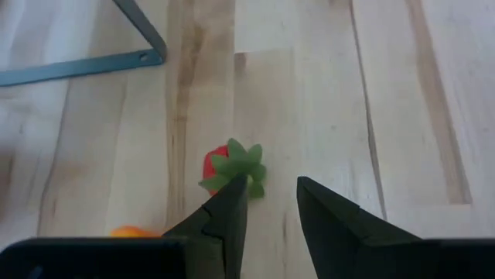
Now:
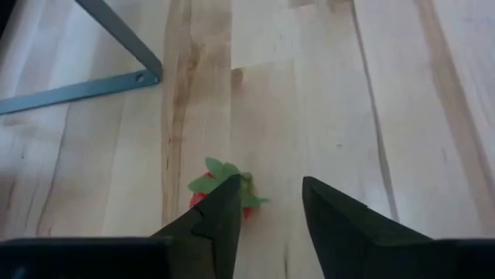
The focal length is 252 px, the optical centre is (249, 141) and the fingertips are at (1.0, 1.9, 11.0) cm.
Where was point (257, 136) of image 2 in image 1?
[258, 116]
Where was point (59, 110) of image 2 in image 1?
[58, 86]
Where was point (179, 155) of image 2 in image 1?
[184, 133]
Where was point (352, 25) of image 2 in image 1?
[348, 20]
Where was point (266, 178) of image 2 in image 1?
[266, 154]
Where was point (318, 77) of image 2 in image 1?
[316, 65]
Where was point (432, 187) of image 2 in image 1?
[413, 171]
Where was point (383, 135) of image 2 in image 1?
[372, 119]
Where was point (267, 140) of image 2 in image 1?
[268, 121]
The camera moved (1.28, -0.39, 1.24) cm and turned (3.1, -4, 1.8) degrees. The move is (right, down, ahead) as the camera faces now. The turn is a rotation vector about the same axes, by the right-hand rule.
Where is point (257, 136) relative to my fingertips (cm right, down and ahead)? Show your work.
Match in image 1: (258, 116)
Lens distortion: small
Corrected for the turn = (258, 116) rotated by (-3.1, 4, -1.8) degrees = (275, 129)
Parallax in x = 275 − 257 = 18 px
Pixels from centre = 275 − 249 = 26 px
Depth = (focal length × move right − pixels from centre × move ahead) / parallax = (252 × 1.28 − 26 × 1.24) / 18 = (322.56 − 32.24) / 18 = 290.32 / 18 = 16.1 cm
Right of the camera = (x − centre x) × depth / focal length = (257 − 249) × 16.1 / 252 = 0.5 cm
Down from the camera = (y − centre y) × depth / focal length = (136 − 141) × 16.1 / 252 = -0.3 cm
From the fingertips = (right, down, depth) − fingertips = (0.5, -0.3, 16.1) − (1.0, 1.9, 11.0) = (-0.5, -2.2, 5.1) cm
Between the fingers? no
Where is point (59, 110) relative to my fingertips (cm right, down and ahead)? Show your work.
Match in image 1: (58, 86)
Lens distortion: small
Corrected for the turn = (58, 86) rotated by (-3.1, 4, -1.8) degrees = (85, 108)
Parallax in x = 85 − 59 = 26 px
Pixels from centre = 85 − 249 = -164 px
Depth = (focal length × move right − pixels from centre × move ahead) / parallax = (252 × 1.28 − (-164) × 1.24) / 26 = (322.56 − (-203.36)) / 26 = 525.92 / 26 = 20.2 cm
Right of the camera ≈ -15.5 cm
Down from the camera ≈ -2.6 cm
From the fingertips = (right, down, depth) − fingertips = (-15.5, -2.6, 20.2) − (1.0, 1.9, 11.0) = (-16.5, -4.5, 9.2) cm
Between the fingers? no
